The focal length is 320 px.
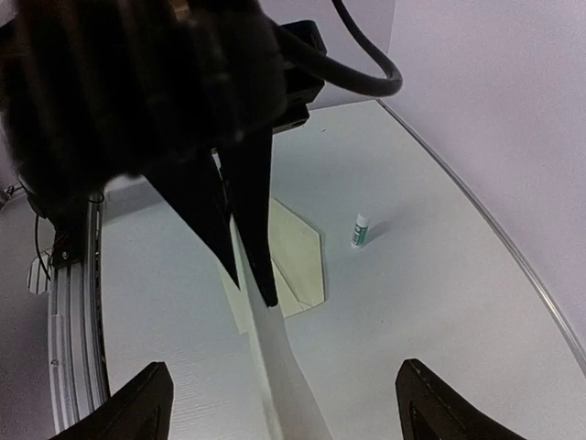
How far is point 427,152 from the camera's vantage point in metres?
0.653

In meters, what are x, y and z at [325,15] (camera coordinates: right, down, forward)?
(0.086, -0.450, 0.586)

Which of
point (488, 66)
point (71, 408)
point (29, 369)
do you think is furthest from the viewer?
point (488, 66)

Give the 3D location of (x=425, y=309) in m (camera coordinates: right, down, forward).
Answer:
(0.209, 0.133, 0.431)

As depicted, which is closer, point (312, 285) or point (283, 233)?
point (312, 285)

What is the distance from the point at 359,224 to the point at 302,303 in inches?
5.61

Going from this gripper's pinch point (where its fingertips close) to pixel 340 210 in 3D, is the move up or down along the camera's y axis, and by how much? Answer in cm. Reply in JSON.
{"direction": "up", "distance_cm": 7.1}

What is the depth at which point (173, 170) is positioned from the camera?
98 millimetres

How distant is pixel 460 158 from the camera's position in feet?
1.979

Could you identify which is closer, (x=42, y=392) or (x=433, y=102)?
(x=42, y=392)

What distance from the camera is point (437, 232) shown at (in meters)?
0.517

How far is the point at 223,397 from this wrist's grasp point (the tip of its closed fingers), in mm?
331

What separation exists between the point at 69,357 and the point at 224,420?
257mm

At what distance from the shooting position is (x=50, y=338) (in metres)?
0.383

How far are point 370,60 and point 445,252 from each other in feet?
1.697

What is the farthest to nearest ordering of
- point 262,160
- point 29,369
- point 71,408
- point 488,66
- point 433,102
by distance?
point 433,102
point 488,66
point 29,369
point 71,408
point 262,160

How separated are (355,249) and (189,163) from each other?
43.3 centimetres

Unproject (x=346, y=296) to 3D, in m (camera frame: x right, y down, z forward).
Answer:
(0.089, 0.111, 0.450)

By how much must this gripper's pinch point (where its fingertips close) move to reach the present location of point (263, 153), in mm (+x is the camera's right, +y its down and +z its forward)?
(-7, -74, 10)

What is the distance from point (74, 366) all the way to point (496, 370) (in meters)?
0.627

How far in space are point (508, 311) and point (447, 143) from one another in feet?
1.264

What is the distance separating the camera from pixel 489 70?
44.7cm

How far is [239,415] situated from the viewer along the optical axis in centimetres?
34.6

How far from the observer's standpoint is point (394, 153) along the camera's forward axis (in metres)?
0.648

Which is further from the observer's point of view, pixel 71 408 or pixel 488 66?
pixel 488 66

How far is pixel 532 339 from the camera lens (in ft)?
1.245

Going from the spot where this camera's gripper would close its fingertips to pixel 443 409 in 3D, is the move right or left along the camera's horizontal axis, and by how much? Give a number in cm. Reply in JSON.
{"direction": "right", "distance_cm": 4.0}
